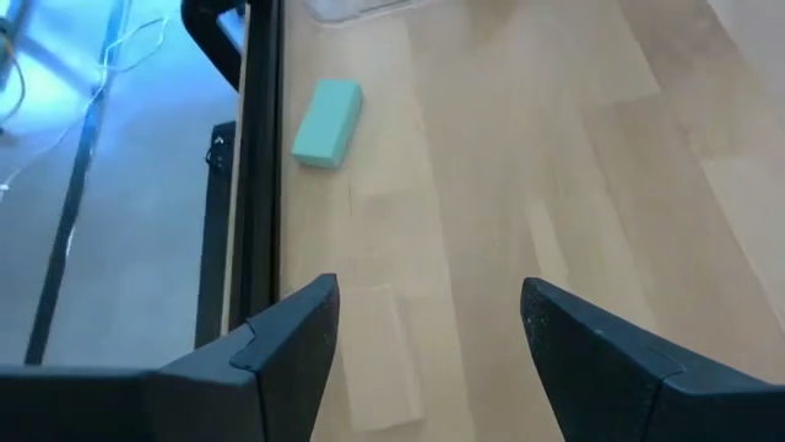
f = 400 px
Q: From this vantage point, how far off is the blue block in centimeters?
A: ~25.0 centimeters
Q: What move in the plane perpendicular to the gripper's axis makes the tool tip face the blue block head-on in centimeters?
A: left by 5.5 centimeters, up by 2.6 centimeters
